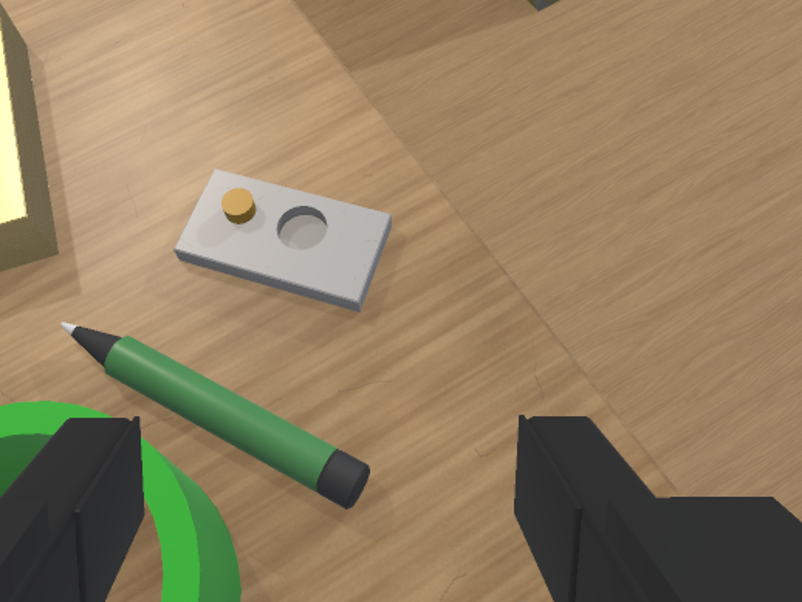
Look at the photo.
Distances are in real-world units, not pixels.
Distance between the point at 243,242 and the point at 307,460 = 8.0 cm
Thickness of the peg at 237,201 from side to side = 1.1 cm
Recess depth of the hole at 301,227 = 0.6 cm
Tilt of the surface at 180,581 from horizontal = 0°
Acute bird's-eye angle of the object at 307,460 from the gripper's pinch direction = 30°
